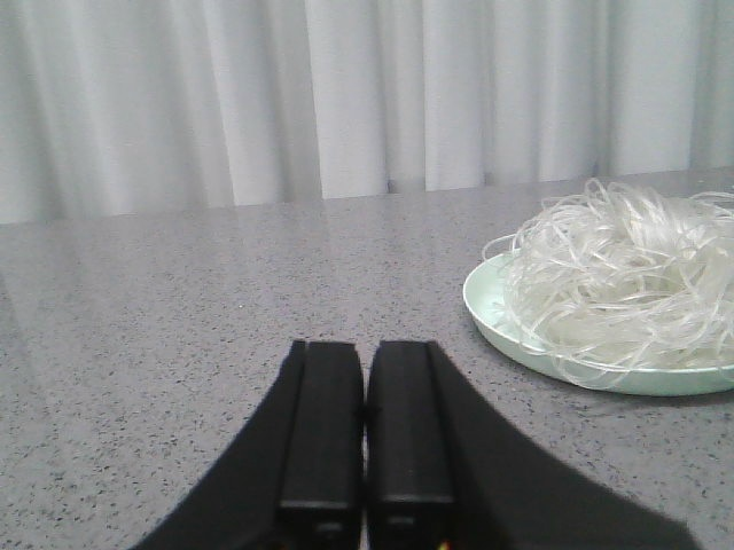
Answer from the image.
1. distance camera the spot at pixel column 133, row 60
A. 0.683m
B. 1.368m
C. 0.966m
A
2. distance camera the spot at pixel column 486, row 344
A. 0.333m
B. 0.159m
A
3. distance camera the spot at pixel column 129, row 453
A. 0.138m
B. 0.521m
C. 0.268m
D. 1.014m
C
4. distance camera the spot at pixel column 180, row 146
A. 0.465m
B. 1.141m
C. 0.729m
C
5. distance camera the spot at pixel column 641, row 174
A. 0.232m
B. 0.681m
C. 0.398m
D. 0.135m
B
6. distance camera the spot at pixel column 485, row 323
A. 0.317m
B. 0.655m
C. 1.355m
D. 2.800m
A
7. Next, the distance between the spot at pixel column 129, row 453 and the spot at pixel column 485, row 323.
A. 0.412m
B. 0.043m
C. 0.091m
D. 0.194m
D
8. I want to know how far the spot at pixel column 133, row 60 is from the spot at pixel column 486, row 344.
A. 0.923m
B. 1.489m
C. 0.572m
C
